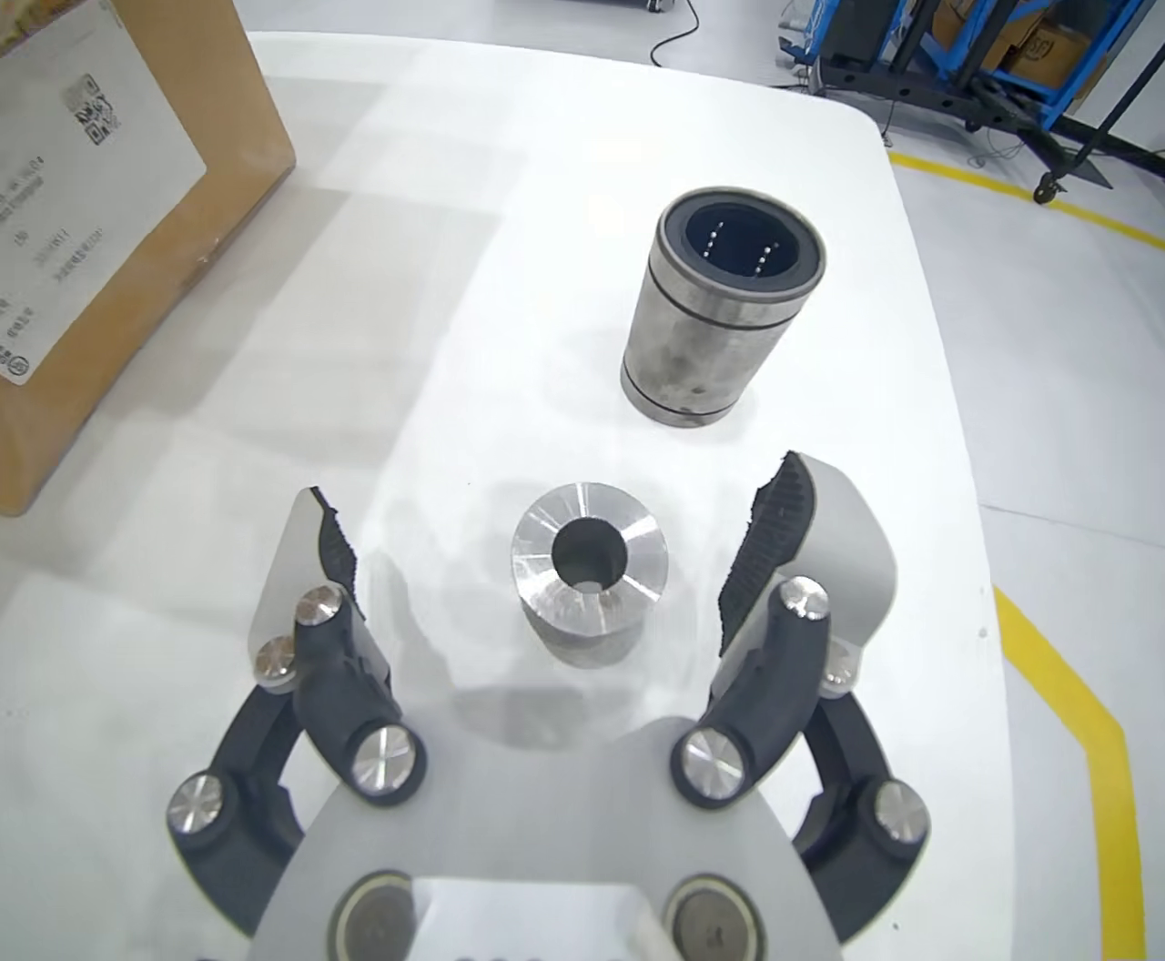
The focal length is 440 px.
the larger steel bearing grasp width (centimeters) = 4.8
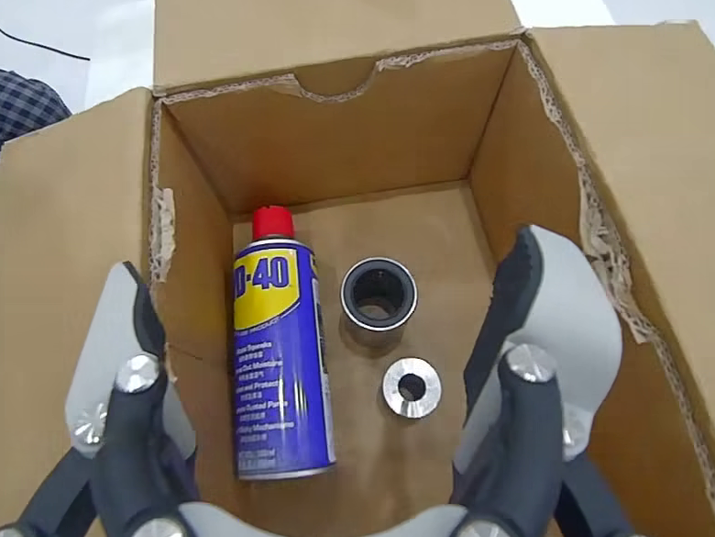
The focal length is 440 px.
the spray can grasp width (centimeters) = 6.2
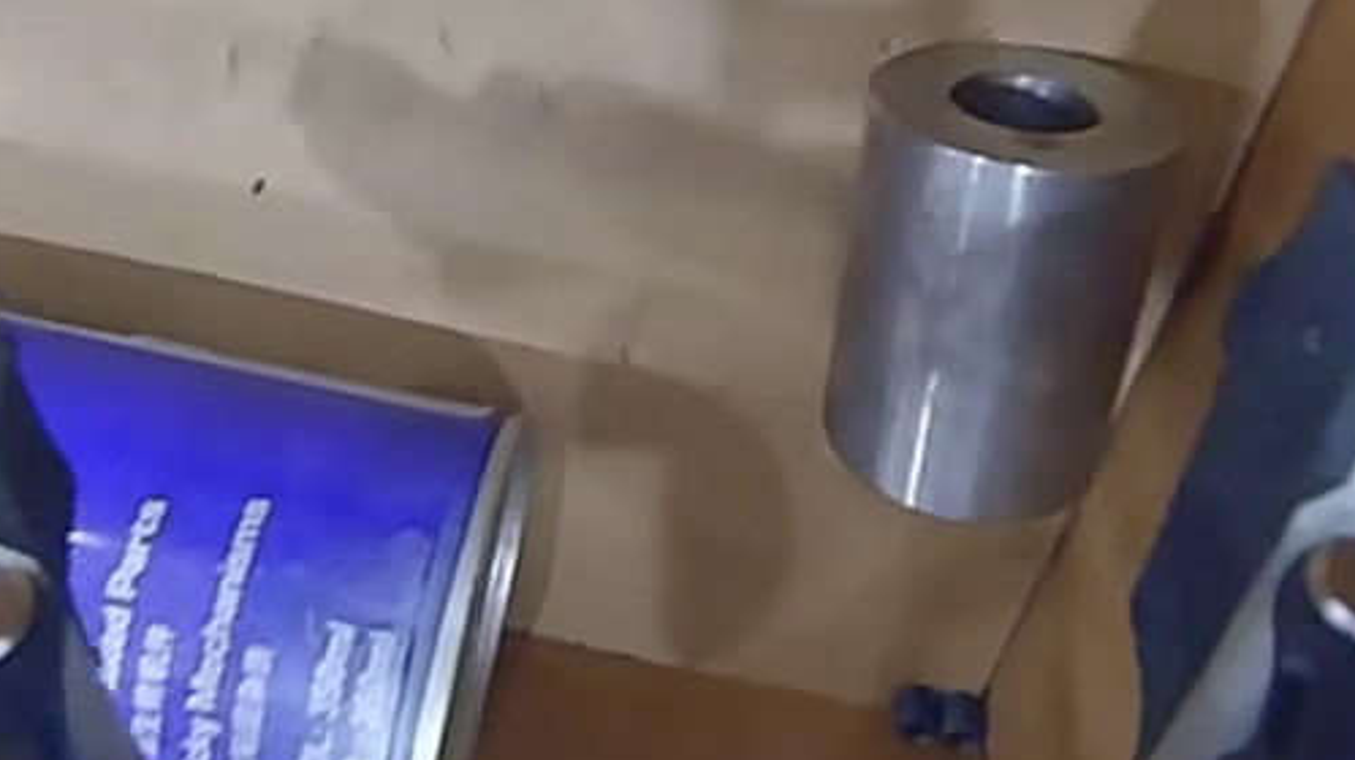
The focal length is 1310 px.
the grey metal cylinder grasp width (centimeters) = 3.6
